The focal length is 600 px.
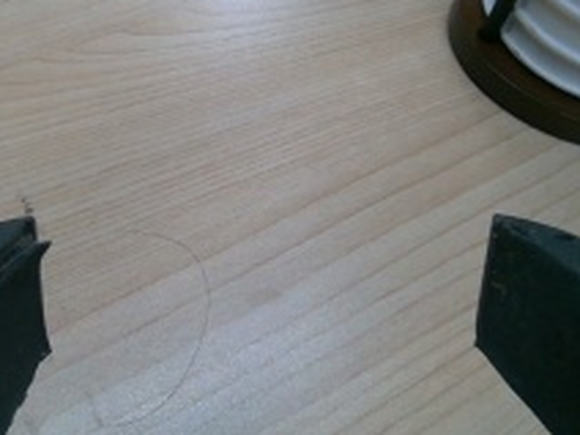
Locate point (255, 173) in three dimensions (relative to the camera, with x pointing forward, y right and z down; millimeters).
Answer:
(202, -12, -15)

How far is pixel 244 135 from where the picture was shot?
0.689 feet

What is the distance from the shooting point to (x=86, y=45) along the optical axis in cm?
22.2

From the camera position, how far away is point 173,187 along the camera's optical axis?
193mm

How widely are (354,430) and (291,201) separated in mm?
74

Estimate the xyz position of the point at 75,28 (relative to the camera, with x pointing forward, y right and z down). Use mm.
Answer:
(226, -85, -75)

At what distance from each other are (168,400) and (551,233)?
105 millimetres

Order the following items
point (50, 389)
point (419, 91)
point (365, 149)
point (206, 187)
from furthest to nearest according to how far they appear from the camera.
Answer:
point (419, 91), point (365, 149), point (206, 187), point (50, 389)

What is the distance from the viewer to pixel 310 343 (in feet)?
0.568

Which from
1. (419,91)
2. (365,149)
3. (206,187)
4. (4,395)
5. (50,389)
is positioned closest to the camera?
(4,395)

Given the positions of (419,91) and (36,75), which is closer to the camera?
(36,75)

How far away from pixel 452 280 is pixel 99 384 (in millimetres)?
111

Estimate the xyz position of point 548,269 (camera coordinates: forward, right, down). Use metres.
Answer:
(0.089, 0.035, 0.007)

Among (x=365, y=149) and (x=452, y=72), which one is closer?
(x=365, y=149)

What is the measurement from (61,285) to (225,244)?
0.051m

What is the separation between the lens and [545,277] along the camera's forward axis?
0.295 feet

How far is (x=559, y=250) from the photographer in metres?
0.089

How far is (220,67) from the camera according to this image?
22.6 centimetres

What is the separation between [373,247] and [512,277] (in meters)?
0.098

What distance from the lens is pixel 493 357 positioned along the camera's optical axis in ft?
0.338

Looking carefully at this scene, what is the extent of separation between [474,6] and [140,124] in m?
0.143

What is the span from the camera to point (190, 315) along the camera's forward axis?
171 mm
